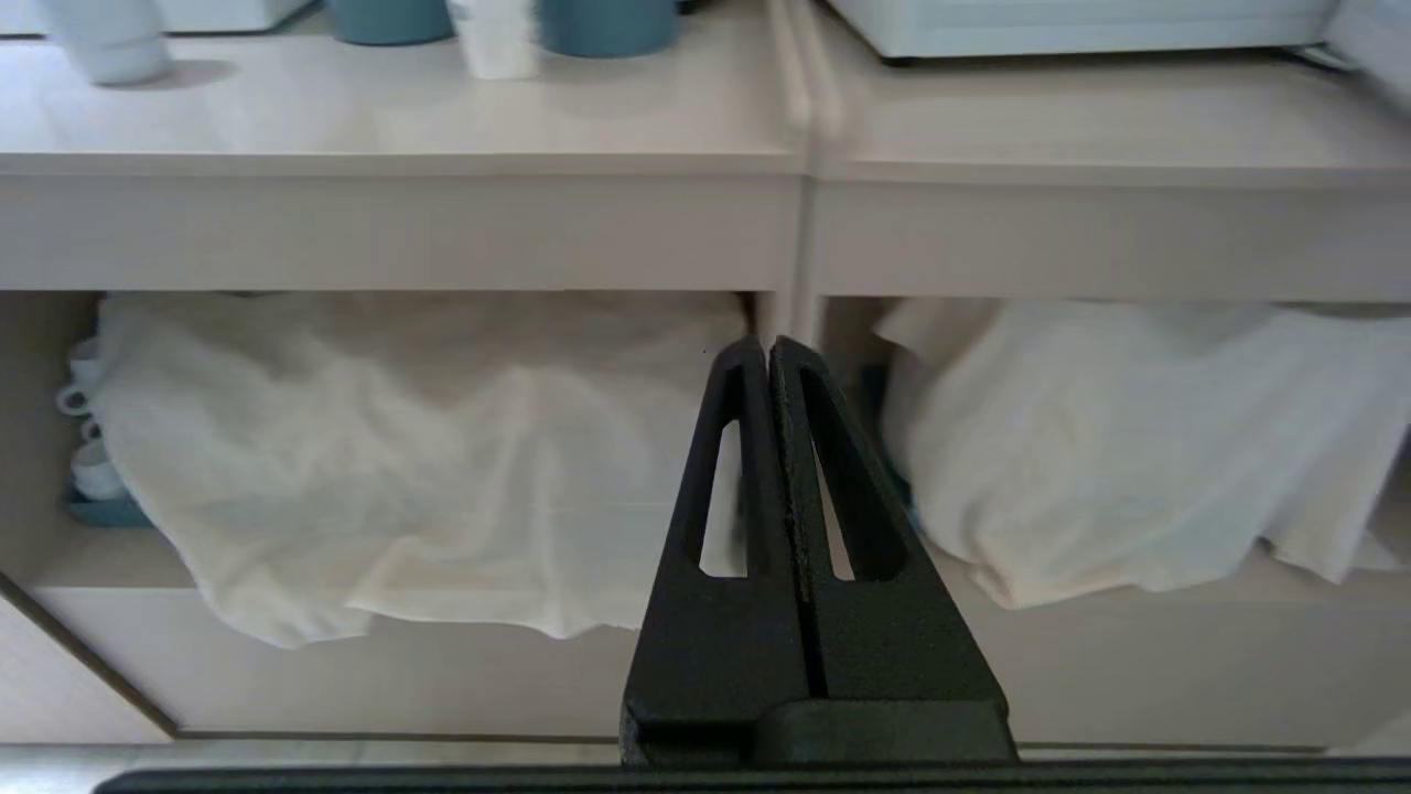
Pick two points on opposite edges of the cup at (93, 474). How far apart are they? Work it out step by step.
Actual span ≈ 6.8 cm
Endpoints: (80, 446), (106, 500)
Span in pixels = sqrt((106 - 80)^2 + (500 - 446)^2) = 60 px
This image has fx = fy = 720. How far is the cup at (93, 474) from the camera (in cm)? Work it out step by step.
Distance = focal length * actual span / span in pixels = 720 * 6.8 / 60 = 81.6 cm
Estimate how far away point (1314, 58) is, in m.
0.567
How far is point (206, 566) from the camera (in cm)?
76.3
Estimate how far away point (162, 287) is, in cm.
51.4
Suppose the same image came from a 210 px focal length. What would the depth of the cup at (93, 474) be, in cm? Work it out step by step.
Distance = focal length * actual span / span in pixels = 210 * 6.8 / 60 = 23.8 cm
